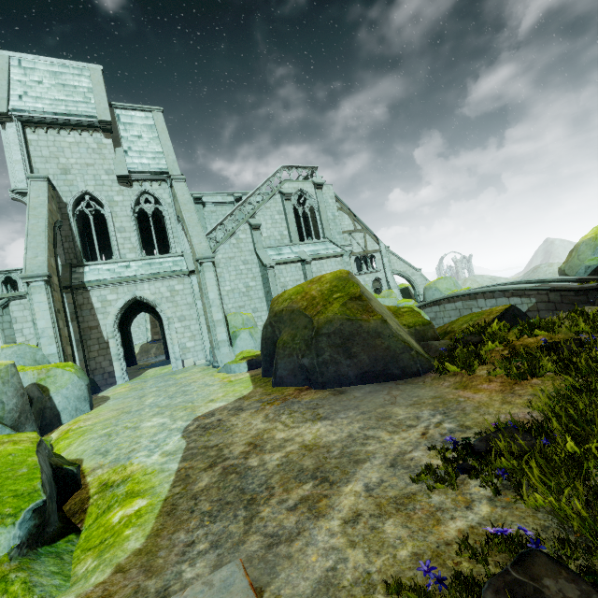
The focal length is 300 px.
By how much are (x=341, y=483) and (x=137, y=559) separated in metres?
2.38

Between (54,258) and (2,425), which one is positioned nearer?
(2,425)

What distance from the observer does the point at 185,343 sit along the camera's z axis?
733 inches

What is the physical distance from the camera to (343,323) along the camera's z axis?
850cm

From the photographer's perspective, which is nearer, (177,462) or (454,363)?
(177,462)

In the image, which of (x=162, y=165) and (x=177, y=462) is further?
(x=162, y=165)

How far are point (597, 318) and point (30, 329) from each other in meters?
23.3

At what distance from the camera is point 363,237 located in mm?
31625

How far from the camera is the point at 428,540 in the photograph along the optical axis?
2.59 metres

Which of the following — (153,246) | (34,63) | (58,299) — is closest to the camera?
(58,299)

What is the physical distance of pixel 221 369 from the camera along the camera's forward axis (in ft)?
45.0

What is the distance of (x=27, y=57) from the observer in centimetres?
1869

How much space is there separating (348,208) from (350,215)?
28.6 inches

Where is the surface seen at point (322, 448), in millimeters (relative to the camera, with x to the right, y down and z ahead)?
(383, 2408, 4801)

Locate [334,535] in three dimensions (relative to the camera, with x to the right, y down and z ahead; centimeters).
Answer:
(34, 231, 292)

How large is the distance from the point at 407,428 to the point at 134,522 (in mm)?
4144

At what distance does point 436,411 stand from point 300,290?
22.1ft

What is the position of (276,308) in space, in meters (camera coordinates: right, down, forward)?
(-0.84, 0.36, 10.98)

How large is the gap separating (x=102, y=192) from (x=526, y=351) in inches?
859

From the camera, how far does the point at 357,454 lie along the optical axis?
443 cm

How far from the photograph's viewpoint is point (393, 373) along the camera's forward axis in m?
7.54

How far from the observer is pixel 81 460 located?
670 cm

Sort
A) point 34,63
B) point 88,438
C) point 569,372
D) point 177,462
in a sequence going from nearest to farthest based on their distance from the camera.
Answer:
point 569,372 < point 177,462 < point 88,438 < point 34,63
